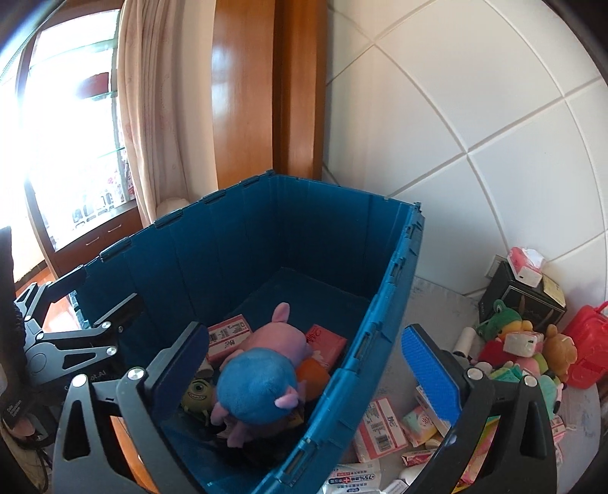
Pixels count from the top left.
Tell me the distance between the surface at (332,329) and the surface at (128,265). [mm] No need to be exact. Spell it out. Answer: Four hundred seventy-one millimetres
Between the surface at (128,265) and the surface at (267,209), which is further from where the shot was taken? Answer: The surface at (267,209)
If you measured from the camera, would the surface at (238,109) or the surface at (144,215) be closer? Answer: The surface at (238,109)
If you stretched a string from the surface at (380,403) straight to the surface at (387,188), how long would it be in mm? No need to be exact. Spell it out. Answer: Five hundred ninety-three millimetres
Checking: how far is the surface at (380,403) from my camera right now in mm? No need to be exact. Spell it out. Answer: Three hundred fifty-four millimetres
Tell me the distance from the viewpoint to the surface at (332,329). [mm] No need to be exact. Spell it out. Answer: Five hundred fifty-seven millimetres
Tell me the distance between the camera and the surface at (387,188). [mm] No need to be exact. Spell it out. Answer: Six hundred seventy-four millimetres
